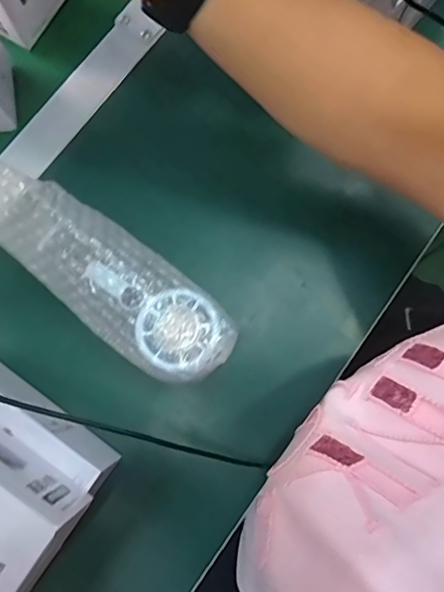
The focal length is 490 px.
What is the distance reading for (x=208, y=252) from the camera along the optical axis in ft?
1.349

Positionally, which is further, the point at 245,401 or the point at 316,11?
the point at 245,401

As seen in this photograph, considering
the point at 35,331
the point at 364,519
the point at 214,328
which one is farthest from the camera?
the point at 35,331

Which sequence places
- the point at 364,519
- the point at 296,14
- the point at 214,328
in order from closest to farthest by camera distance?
1. the point at 364,519
2. the point at 296,14
3. the point at 214,328

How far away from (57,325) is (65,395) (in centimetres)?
5.6

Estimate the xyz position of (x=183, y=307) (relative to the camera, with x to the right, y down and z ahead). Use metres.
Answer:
(-0.026, 0.008, 0.332)

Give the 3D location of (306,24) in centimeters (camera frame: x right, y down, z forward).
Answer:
(4.4, -14.0, 25.4)

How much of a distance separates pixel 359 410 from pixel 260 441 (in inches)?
6.33

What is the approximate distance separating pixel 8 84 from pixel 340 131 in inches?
11.38

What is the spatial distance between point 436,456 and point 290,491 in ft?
0.223

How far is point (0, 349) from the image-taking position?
1.259 ft

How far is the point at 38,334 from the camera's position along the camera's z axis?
1.262 feet

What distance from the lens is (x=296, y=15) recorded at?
252mm

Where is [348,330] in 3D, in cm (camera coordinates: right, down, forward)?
(10.1, 2.8, 39.6)

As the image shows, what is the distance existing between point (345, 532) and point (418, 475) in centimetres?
5.0

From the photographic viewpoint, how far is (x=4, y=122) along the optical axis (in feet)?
1.370

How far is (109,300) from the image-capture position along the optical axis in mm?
328

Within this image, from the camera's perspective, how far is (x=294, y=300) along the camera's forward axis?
405 millimetres

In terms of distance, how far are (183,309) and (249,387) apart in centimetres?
11.7

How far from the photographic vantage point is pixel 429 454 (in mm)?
227

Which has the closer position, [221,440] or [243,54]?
[243,54]

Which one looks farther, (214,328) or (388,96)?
(214,328)

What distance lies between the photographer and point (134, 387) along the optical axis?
0.402 metres
